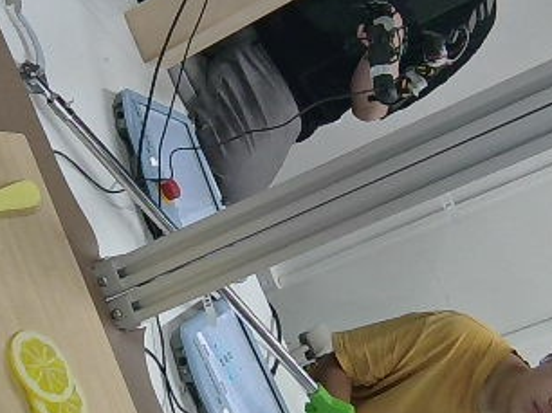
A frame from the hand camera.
what is distance between pixel (397,260) and pixel (332,45)
(in feet)
About 3.6 ft apart.
How far into the scene is pixel (397,260), counting from the camera, in feet?
Pixel (397,260) sits about 8.7 ft away.
What depth does the camera see pixel (408,159) at, in feet?
Pixel (408,159) sits about 2.2 ft away.
